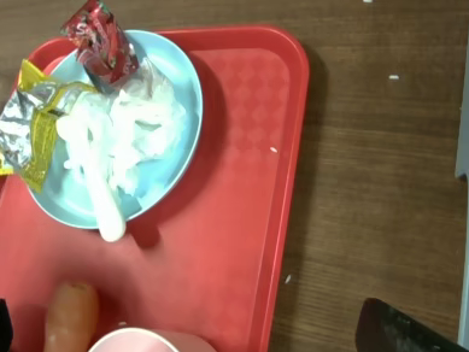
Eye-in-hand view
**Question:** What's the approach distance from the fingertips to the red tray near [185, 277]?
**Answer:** 16.5 cm

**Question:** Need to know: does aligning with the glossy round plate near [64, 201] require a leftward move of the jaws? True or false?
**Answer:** true

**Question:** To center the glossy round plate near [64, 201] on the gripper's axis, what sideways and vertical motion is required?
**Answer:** left 10.6 cm, then down 10.1 cm

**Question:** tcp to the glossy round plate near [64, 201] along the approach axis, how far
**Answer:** 24.0 cm

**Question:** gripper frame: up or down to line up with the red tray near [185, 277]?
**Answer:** down

